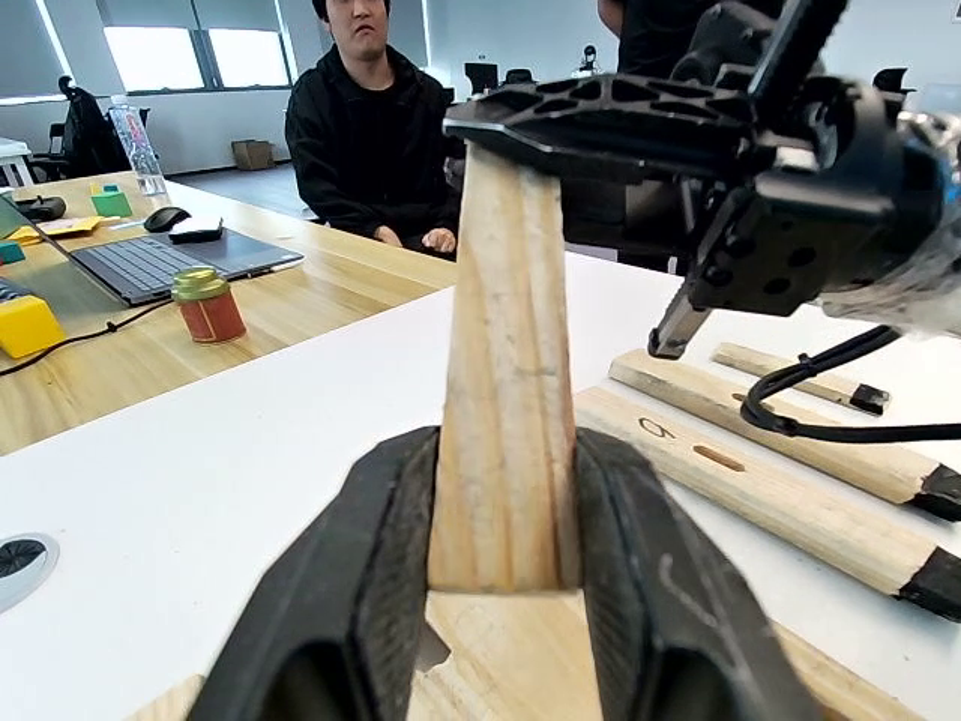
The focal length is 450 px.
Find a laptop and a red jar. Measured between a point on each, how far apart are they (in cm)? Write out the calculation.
Laptop: pixel (143, 262), depth ≈ 68.8 cm
Red jar: pixel (207, 305), depth ≈ 47.8 cm
Gap in the image plane ≈ 25.5 cm
Depth gap = 68.8 - 47.8 = 21.0 cm
Total distance = sqrt(gap in the image plane^2 + depth gap^2) = sqrt(25.5^2 + 21.0^2) = 33.0 cm
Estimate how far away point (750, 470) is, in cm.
27.5
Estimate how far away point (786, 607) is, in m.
0.224
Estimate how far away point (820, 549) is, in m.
0.238
